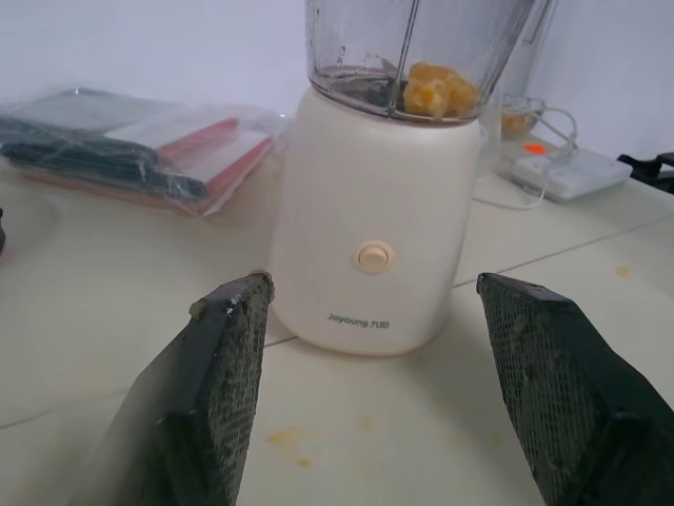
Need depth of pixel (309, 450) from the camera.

22.0 cm.

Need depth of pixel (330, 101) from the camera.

22.3 cm.

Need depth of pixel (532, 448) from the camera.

7.3 cm.

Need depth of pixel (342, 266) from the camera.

23.5 cm.

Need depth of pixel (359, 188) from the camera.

21.7 cm.

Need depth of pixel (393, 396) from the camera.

25.7 cm.

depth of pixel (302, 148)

23.4 cm.

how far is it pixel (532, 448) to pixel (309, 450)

17.0 cm.

